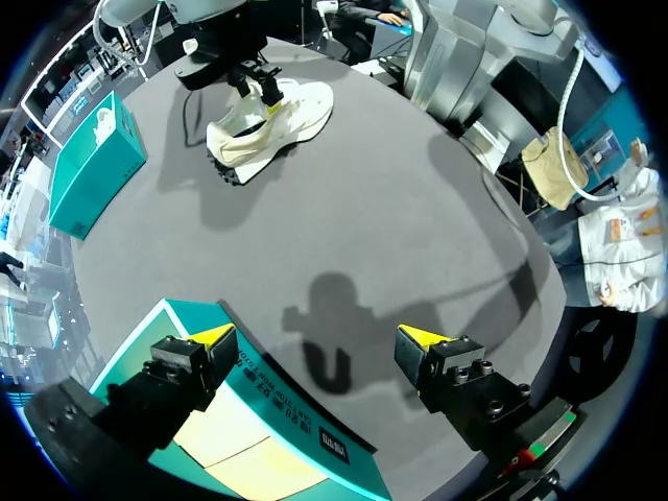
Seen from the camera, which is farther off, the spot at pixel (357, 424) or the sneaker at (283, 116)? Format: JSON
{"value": "sneaker at (283, 116)"}

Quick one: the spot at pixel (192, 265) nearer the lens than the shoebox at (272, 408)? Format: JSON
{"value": false}

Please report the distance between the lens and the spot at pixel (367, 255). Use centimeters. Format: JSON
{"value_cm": 34.1}

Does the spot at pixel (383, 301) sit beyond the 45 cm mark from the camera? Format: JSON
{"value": false}

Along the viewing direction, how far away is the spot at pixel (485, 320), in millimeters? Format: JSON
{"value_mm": 320}

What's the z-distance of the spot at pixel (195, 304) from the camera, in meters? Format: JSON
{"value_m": 0.233}

